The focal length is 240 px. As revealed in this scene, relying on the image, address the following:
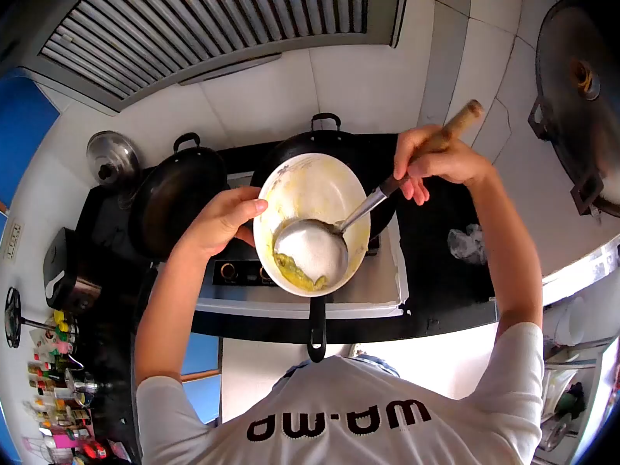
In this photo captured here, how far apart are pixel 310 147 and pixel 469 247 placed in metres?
0.495

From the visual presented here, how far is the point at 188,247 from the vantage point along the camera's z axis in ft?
0.859

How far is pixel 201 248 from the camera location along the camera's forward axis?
0.270m

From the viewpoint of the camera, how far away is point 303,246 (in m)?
0.334

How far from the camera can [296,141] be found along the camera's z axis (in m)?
0.572

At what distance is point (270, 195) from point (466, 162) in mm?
243

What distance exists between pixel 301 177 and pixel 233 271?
14.11 inches

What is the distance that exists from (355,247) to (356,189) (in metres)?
0.094

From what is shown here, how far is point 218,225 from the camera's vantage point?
26.1cm

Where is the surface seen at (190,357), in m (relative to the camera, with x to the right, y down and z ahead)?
(-0.678, 0.724, 1.104)

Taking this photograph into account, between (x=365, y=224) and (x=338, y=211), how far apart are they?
0.051m

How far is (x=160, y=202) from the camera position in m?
0.554

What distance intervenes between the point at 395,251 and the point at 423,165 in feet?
1.288

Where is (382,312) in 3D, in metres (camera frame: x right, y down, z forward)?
(0.175, 0.193, 0.533)

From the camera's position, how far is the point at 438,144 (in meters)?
0.206

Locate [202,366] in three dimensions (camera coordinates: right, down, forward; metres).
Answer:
(-0.613, 0.780, 1.116)

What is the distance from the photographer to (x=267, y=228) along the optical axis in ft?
1.026

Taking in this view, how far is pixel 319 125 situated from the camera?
0.658m
